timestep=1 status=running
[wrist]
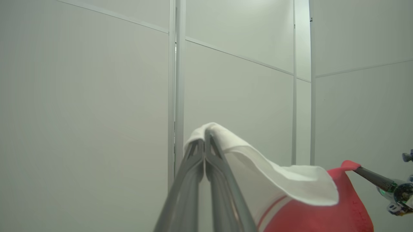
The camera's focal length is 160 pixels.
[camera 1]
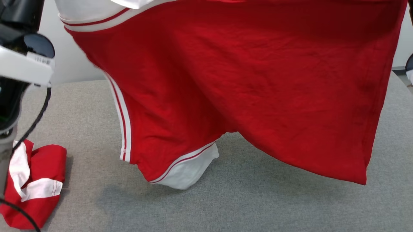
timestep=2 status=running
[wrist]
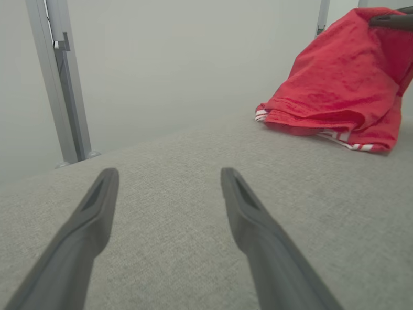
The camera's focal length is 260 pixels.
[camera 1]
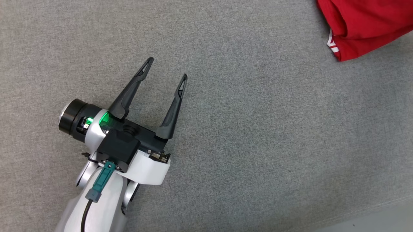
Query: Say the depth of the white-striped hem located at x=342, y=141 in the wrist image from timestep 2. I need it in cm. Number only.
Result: 32.1
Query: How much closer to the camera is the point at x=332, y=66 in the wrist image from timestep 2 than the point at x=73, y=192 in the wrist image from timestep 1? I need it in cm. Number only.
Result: 8.7
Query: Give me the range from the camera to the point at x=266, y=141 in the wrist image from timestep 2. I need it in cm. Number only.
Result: 33.3
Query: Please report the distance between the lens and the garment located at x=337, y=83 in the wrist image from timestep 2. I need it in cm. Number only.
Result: 33.8
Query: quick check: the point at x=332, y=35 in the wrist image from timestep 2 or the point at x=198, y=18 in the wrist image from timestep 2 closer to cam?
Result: point at x=332, y=35 in the wrist image from timestep 2
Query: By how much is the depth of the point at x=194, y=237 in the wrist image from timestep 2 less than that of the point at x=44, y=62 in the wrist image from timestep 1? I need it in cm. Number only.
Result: 22.4
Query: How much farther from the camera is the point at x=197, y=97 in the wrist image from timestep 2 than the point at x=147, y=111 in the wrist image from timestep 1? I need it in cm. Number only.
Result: 18.8
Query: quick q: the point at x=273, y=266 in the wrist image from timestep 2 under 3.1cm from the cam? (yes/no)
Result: no
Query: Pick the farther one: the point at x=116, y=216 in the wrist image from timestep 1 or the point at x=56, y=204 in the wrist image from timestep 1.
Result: point at x=116, y=216 in the wrist image from timestep 1
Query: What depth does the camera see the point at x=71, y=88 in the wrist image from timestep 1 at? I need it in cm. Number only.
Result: 42.4
